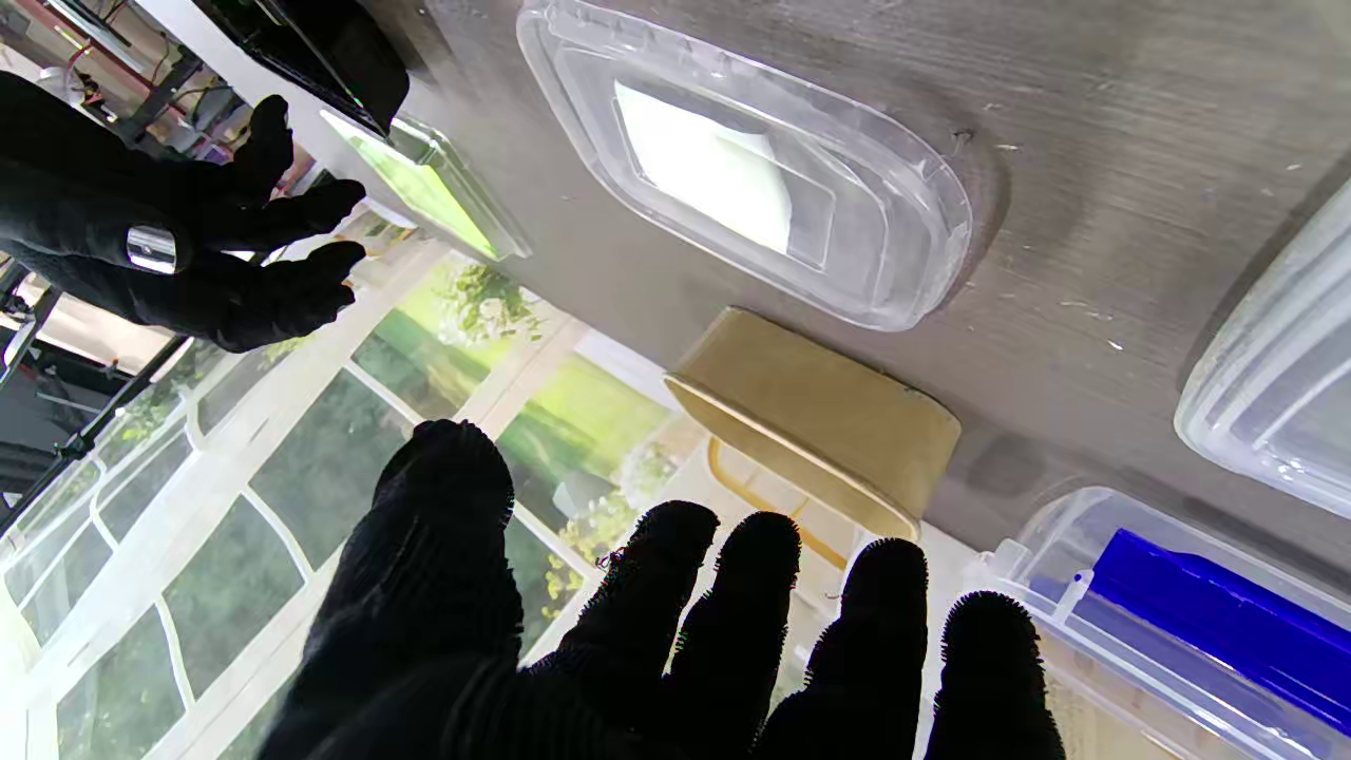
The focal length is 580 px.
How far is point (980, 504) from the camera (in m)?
0.366
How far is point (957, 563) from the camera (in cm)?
45.6
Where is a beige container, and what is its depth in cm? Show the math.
Location: (841, 429)
Edges: (698, 345), (935, 485)
Apparent span = sqrt((935 - 698)^2 + (485 - 345)^2) = 275 px
Actual span ≈ 14.1 cm
Distance = focal length * actual span / apparent span = 580 * 14.1 / 275 = 29.7 cm
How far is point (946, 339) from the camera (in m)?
0.228
